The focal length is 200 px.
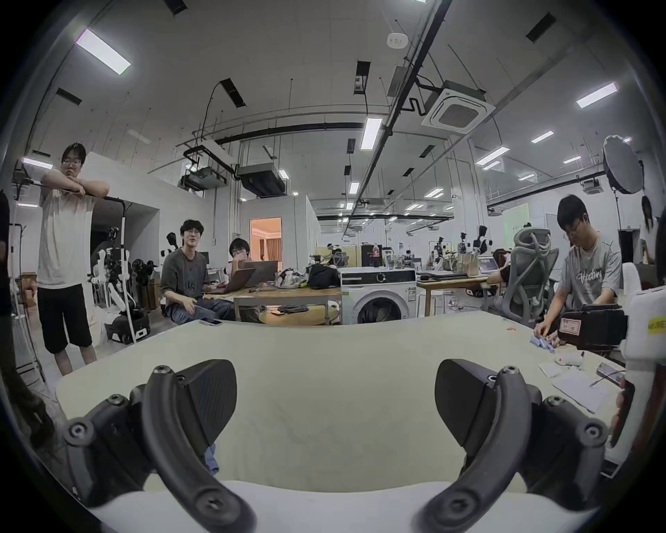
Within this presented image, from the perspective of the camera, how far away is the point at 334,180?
8.47 meters

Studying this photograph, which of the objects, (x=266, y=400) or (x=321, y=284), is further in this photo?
(x=321, y=284)

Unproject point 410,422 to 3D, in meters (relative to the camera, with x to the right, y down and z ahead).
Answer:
(0.180, 0.364, 0.345)

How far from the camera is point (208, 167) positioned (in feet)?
14.07

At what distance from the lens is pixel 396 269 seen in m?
1.48

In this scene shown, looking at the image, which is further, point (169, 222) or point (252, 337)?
point (169, 222)

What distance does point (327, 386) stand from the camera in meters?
0.53

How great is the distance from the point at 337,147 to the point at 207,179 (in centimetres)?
471.7

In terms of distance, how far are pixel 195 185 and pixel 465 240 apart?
8.05 metres

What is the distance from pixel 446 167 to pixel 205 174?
323.35 inches

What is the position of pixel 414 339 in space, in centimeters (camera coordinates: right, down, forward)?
(37.9, 34.0, 83.7)

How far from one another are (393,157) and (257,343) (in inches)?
336.79

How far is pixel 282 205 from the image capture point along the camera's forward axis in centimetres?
617.5

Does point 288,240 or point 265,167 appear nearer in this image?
point 265,167

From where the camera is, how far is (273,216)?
6.17m

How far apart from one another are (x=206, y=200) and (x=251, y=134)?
314.9 centimetres

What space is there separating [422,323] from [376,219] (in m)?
7.91

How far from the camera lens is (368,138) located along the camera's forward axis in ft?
11.61

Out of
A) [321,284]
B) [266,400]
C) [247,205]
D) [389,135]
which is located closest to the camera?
[266,400]

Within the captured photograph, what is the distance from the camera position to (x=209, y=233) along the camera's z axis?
5.36 meters

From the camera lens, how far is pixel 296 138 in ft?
19.13

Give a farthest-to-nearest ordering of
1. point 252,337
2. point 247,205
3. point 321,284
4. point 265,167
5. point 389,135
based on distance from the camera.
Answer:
point 247,205
point 265,167
point 389,135
point 321,284
point 252,337

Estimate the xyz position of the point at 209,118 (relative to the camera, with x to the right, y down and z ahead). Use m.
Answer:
(-3.620, -4.336, 3.931)
